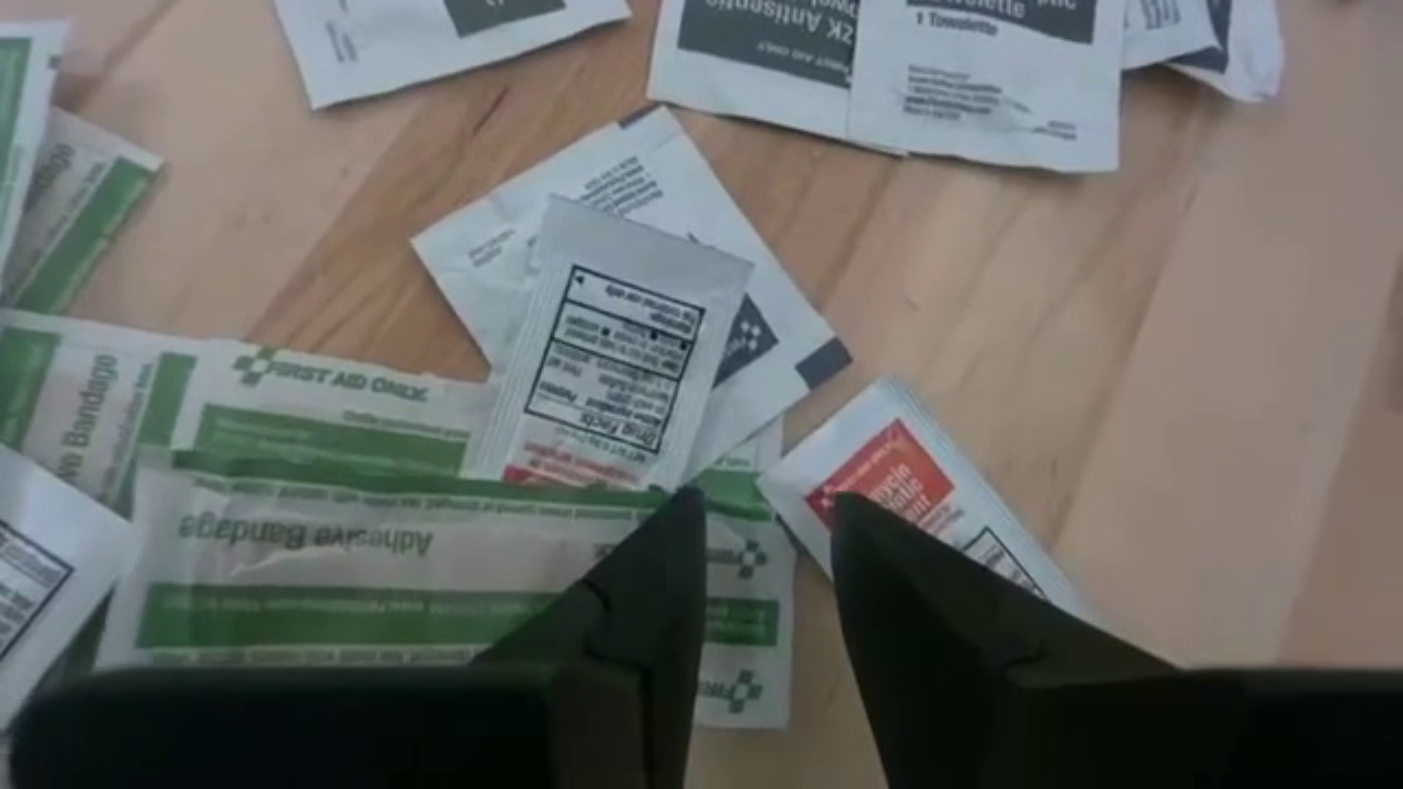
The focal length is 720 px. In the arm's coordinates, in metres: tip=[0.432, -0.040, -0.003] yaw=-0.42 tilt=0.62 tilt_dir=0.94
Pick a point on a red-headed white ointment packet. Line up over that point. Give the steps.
Red-headed white ointment packet: pixel (884, 456)
Where the gripper would land: (766, 518)
Error right in the picture ≈ 0.020 m
Error up in the picture ≈ 0.010 m
Picture right, in the arm's axes = (cos(yaw), sin(yaw)) = (cos(-0.42), sin(-0.42)) = (0.913, -0.408)
Picture up, in the arm's axes = (-sin(yaw), cos(yaw)) = (0.408, 0.913)
Move = error right × picture right + error up × picture up = 0.020 × (0.913, -0.408) + 0.010 × (0.408, 0.913) = (0.022, 0.001) m
New position = tip + move = (0.432, -0.040) + (0.022, 0.001) = (0.454, -0.039) m
Distance to move = √(0.022² + 0.001²) = 0.022 m
Already lined up (within 0.02 m)? 0.022 ≥ 0.02, so no
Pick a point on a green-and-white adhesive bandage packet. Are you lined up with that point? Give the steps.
Green-and-white adhesive bandage packet: pixel (314, 566)
Where the gripper would land: (766, 518)
Error right in the picture ≈ -0.068 m
Error up in the picture ≈ -0.008 m
Picture right, in the arm's axes = (cos(yaw), sin(yaw)) = (cos(-0.42), sin(-0.42)) = (0.913, -0.408)
Picture up, in the arm's axes = (-sin(yaw), cos(yaw)) = (0.408, 0.913)
Move = error right × picture right + error up × picture up = -0.068 × (0.913, -0.408) + (-0.008) × (0.408, 0.913) = (-0.065, 0.020) m
New position = tip + move = (0.432, -0.040) + (-0.065, 0.020) = (0.367, -0.020) m
Distance to move = √((-0.065)² + 0.020²) = 0.068 m
Lined up (within 0.02 m)? 0.068 ≥ 0.02, so no
